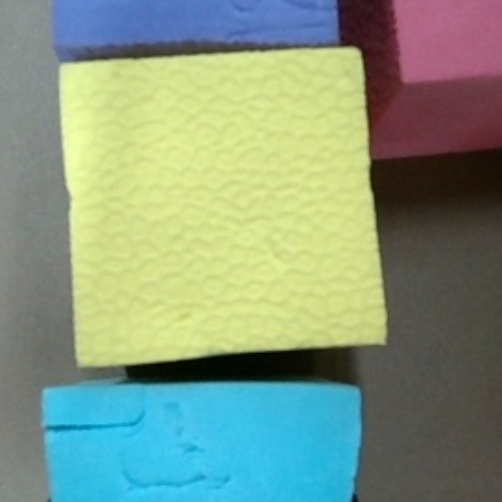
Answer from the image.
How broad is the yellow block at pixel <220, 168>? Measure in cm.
~5.8 cm
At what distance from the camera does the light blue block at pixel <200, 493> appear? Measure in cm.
~13.3 cm
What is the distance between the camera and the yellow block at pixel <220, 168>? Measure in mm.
~138 mm
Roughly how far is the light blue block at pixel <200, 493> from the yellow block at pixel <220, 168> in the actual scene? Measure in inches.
~2.4 in
